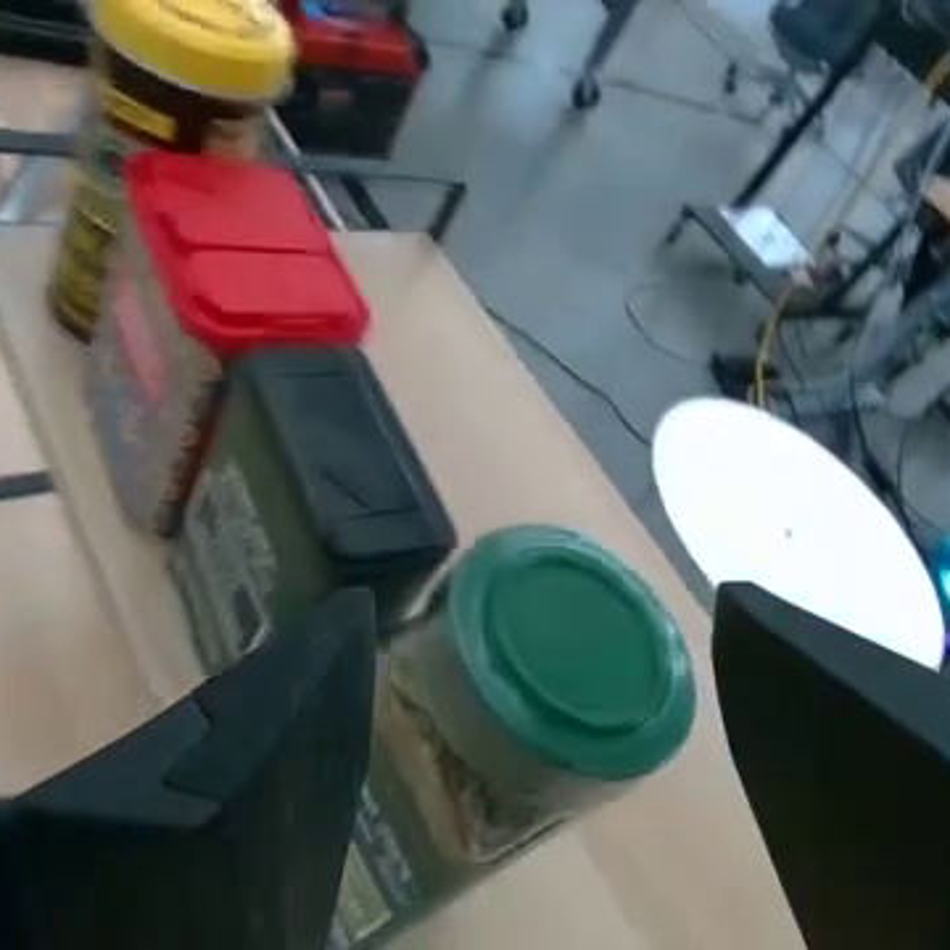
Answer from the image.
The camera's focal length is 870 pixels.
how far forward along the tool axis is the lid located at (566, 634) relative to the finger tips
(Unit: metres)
0.022 metres
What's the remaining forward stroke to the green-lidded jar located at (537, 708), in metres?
0.009 metres
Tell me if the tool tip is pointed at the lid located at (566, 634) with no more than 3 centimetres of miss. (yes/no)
Yes
